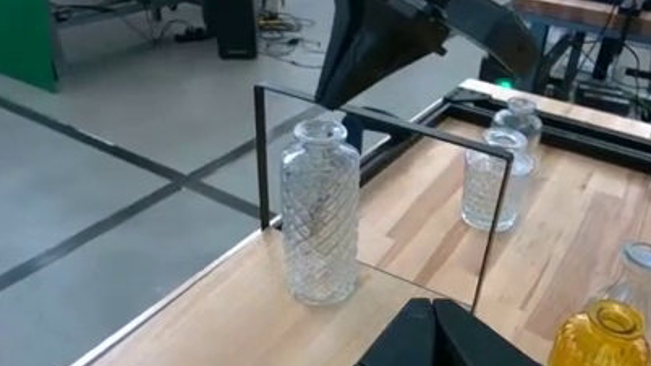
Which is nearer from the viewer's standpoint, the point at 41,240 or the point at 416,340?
the point at 416,340

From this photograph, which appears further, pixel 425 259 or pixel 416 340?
pixel 425 259

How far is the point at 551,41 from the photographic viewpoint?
174.6cm

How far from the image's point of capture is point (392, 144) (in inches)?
27.22

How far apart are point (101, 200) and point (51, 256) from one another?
1.149 feet

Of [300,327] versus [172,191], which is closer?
[300,327]

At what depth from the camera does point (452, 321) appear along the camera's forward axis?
3.49 inches

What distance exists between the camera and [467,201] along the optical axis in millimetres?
560

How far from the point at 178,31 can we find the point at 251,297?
385.3cm

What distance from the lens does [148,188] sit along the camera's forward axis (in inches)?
87.77

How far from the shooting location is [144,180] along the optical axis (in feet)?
7.521

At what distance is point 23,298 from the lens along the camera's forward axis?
1.685 m

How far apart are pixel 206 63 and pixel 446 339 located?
11.745ft

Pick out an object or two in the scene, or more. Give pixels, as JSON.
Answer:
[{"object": "black upright rod", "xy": [261, 154]}, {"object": "clear ribbed vase", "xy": [318, 212]}]

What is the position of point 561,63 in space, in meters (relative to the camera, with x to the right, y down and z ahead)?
(1.067, -0.540, 2.315)

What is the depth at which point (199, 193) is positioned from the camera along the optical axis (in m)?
2.208

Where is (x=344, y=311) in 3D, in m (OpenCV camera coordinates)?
(0.015, 0.097, 0.390)

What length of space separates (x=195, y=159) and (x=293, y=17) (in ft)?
7.756
